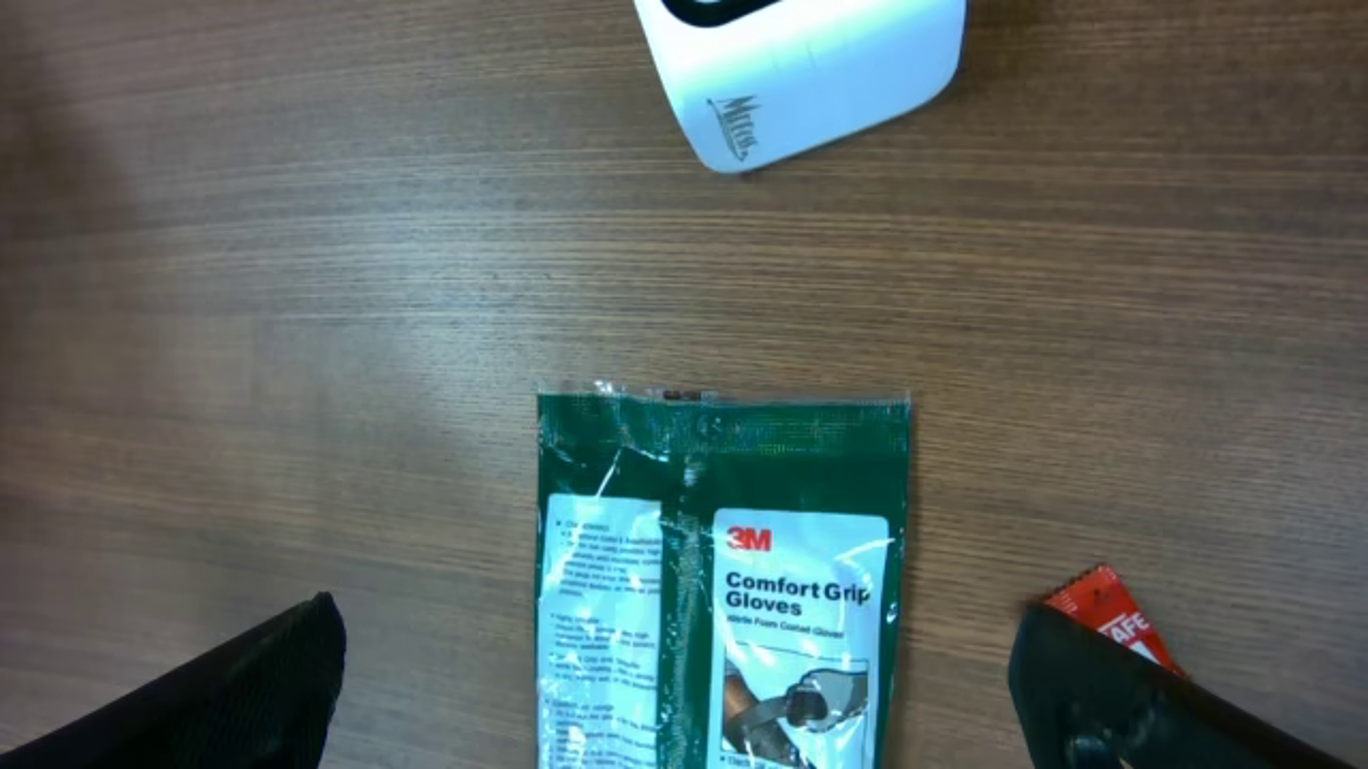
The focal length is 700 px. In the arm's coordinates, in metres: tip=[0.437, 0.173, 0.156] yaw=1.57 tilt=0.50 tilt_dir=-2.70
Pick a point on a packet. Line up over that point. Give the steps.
Packet: pixel (723, 505)
Going straight down, the gripper lands at: (779, 492)
Gap right in the image ≈ -0.020 m
Gap up in the image ≈ -0.006 m
Image right, in the arm's axes = (cos(yaw), sin(yaw)) = (cos(1.57), sin(1.57)) = (0.001, 1.000)
Image up, in the arm's axes = (-sin(yaw), cos(yaw)) = (-1.000, 0.001)
Move = gap right · image right + gap up · image up = -0.020 · (0.001, 1.000) + (-0.006) · (-1.000, 0.001) = (0.006, -0.020) m
Target = tip + move = (0.437, 0.173) + (0.006, -0.020) = (0.443, 0.153) m
Length of the move = √(0.006² + (-0.020)²) = 0.021 m
Lined up before moving (within 0.02 m)? 0.021 ≥ 0.02, so no
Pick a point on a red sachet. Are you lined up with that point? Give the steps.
Red sachet: pixel (1095, 599)
Going straight down, the gripper lands at: (779, 492)
Gap right in the image ≈ 0.103 m
Gap up in the image ≈ -0.033 m
Image right, in the arm's axes = (cos(yaw), sin(yaw)) = (cos(1.57), sin(1.57)) = (0.001, 1.000)
Image up, in the arm's axes = (-sin(yaw), cos(yaw)) = (-1.000, 0.001)
Move = gap right · image right + gap up · image up = 0.103 · (0.001, 1.000) + (-0.033) · (-1.000, 0.001) = (0.033, 0.103) m
Target = tip + move = (0.437, 0.173) + (0.033, 0.103) = (0.470, 0.276) m
Length of the move = √(0.033² + 0.103²) = 0.108 m
Lined up (within 0.02 m)? 0.108 ≥ 0.02, so no
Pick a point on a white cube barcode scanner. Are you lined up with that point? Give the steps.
White cube barcode scanner: pixel (785, 71)
Going straight down, the gripper lands at: (779, 492)
Gap right in the image ≈ 0.006 m
Gap up in the image ≈ 0.127 m
Image right, in the arm's axes = (cos(yaw), sin(yaw)) = (cos(1.57), sin(1.57)) = (0.001, 1.000)
Image up, in the arm's axes = (-sin(yaw), cos(yaw)) = (-1.000, 0.001)
Move = gap right · image right + gap up · image up = 0.006 · (0.001, 1.000) + 0.127 · (-1.000, 0.001) = (-0.127, 0.006) m
Target = tip + move = (0.437, 0.173) + (-0.127, 0.006) = (0.310, 0.179) m
Length of the move = √((-0.127)² + 0.006²) = 0.127 m
Lined up (within 0.02 m)? 0.127 ≥ 0.02, so no
